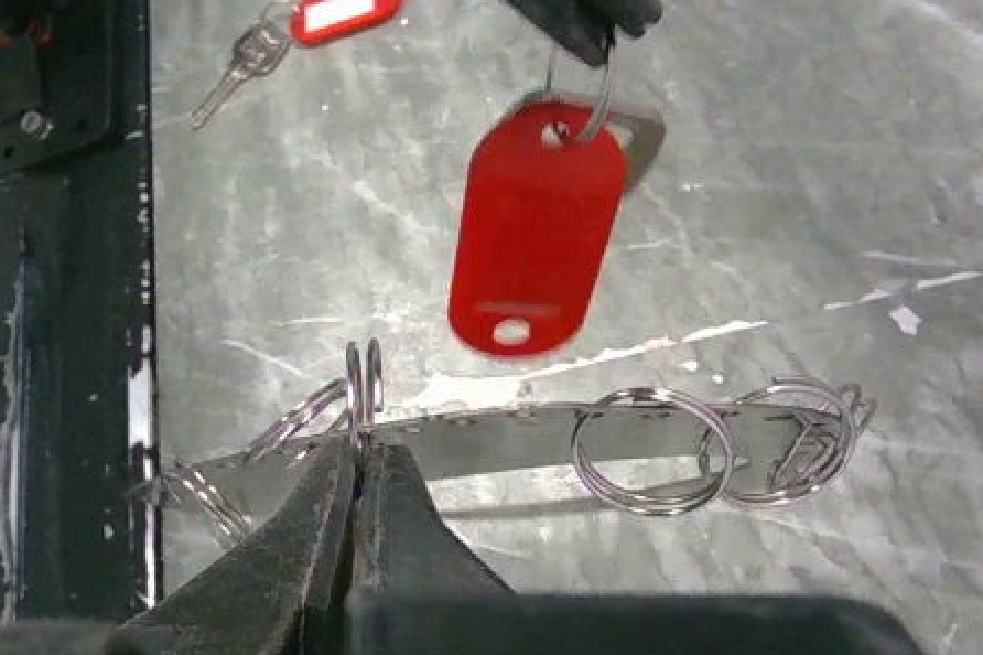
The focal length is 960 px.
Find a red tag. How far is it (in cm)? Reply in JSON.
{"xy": [549, 184], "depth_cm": 13.1}
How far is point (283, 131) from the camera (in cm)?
37.7
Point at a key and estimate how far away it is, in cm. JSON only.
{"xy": [263, 43], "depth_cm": 39.3}
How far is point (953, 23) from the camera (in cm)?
28.7
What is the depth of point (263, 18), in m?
0.40
